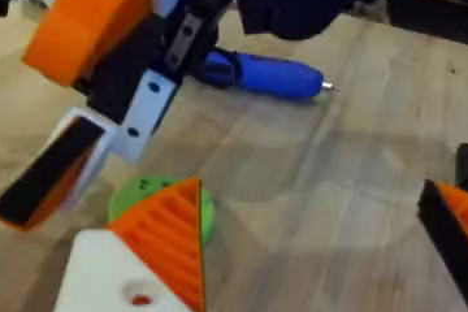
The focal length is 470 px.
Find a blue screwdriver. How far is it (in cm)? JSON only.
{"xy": [281, 78], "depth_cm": 58.7}
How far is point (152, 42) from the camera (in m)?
0.262
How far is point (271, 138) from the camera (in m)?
0.537
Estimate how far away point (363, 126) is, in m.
0.579
